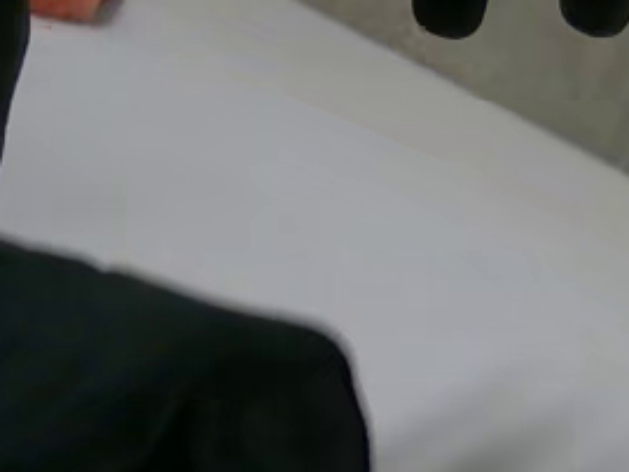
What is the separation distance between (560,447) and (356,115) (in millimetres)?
289

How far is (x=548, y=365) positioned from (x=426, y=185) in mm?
154

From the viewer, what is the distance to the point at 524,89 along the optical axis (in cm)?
64.2

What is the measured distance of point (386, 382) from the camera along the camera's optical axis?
289 mm

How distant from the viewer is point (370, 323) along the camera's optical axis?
1.051 ft

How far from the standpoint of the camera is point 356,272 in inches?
13.91

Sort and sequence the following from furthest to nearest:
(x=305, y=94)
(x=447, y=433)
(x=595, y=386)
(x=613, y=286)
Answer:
(x=305, y=94)
(x=613, y=286)
(x=595, y=386)
(x=447, y=433)

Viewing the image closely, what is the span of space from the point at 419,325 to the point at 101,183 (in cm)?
13.2

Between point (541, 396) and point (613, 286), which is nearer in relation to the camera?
point (541, 396)

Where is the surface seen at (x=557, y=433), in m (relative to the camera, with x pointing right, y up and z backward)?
(0.079, -0.064, -0.288)

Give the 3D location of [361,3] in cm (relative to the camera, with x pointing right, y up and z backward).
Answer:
(3.7, 17.5, -72.7)

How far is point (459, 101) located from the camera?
2.078 feet

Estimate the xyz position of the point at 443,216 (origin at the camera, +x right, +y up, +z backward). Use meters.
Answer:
(0.060, 0.009, -0.429)

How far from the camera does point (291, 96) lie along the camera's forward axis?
1.727ft

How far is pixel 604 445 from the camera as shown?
28.8 cm

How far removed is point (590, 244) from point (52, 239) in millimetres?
262

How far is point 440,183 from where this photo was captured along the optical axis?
469 mm

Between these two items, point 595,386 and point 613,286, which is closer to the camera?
point 595,386

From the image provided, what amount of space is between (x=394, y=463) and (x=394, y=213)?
0.178 meters

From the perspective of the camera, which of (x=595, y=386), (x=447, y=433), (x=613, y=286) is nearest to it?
(x=447, y=433)

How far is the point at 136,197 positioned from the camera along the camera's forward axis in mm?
359

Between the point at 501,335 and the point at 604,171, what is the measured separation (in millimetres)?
287

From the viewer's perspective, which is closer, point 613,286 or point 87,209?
point 87,209
